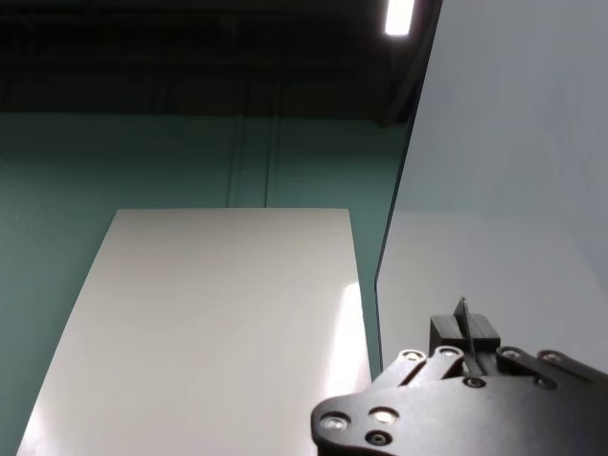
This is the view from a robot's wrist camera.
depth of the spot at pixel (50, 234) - 196.0 cm
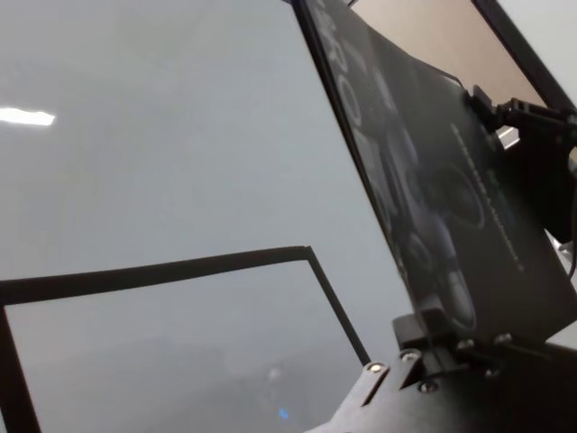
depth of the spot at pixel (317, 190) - 59.8 cm
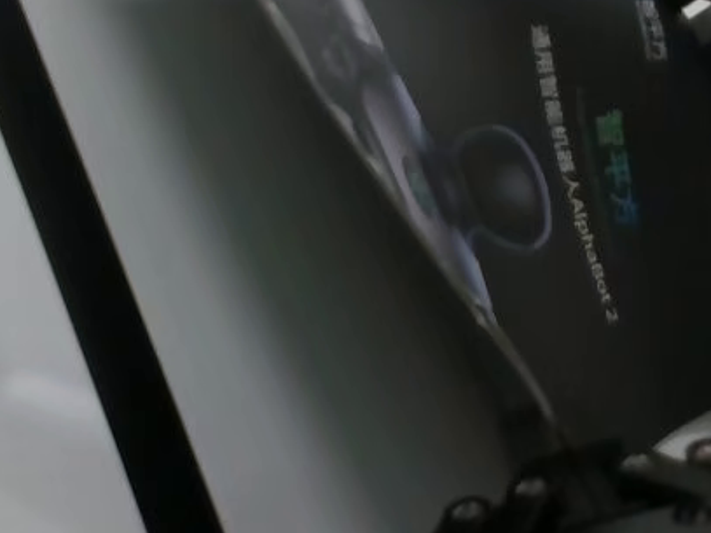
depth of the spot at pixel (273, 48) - 24.5 cm
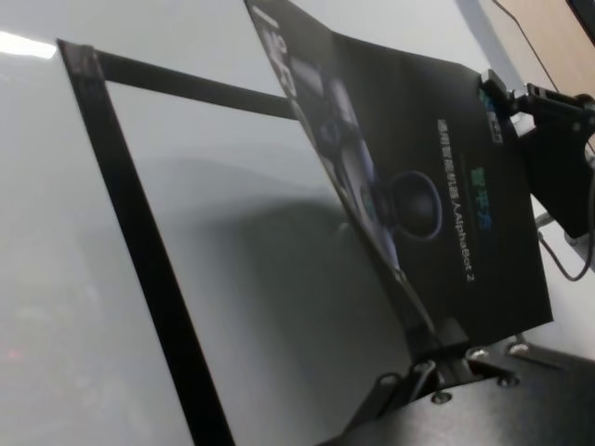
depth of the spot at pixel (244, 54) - 30.6 cm
